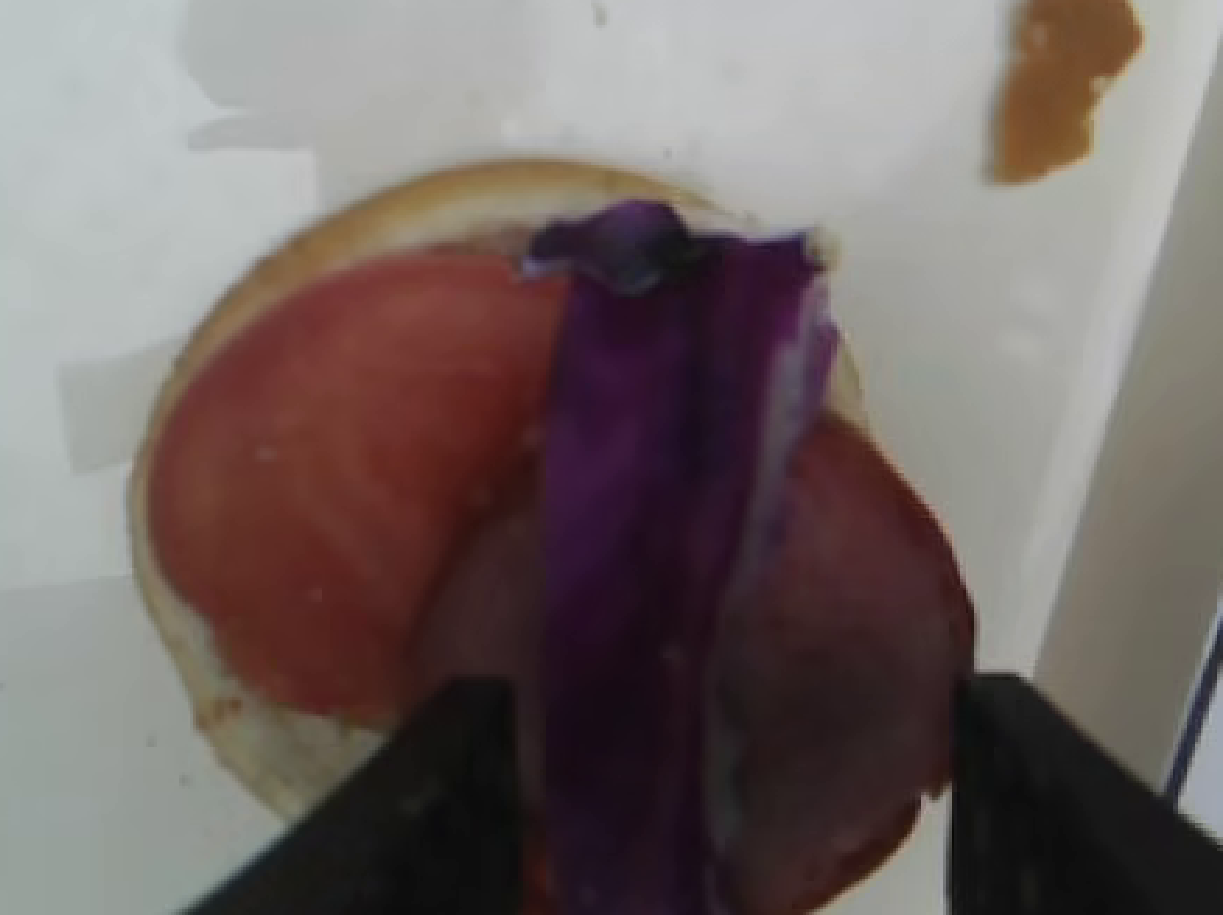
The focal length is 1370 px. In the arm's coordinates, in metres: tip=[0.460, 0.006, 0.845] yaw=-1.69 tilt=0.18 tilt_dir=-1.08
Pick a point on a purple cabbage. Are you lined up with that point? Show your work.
Purple cabbage: at (698, 342)
Going straight down, the gripper lands at: (717, 712)
Error right in the picture ≈ 0.000 m
Error up in the picture ≈ 0.036 m
Picture right, in the arm's axes = (cos(yaw), sin(yaw)) = (cos(-1.69), sin(-1.69)) = (-0.119, -0.993)
Picture up, in the arm's axes = (-sin(yaw), cos(yaw)) = (0.993, -0.119)
Move = error right × picture right + error up × picture up = 0.000 × (-0.119, -0.993) + 0.036 × (0.993, -0.119) = (0.036, -0.004) m
New position = tip + move = (0.460, 0.006) + (0.036, -0.004) = (0.496, 0.002) m
Distance to move = √(0.036² + (-0.004)²) = 0.036 m
Lined up (within 0.02 m)? 0.036 ≥ 0.02, so no
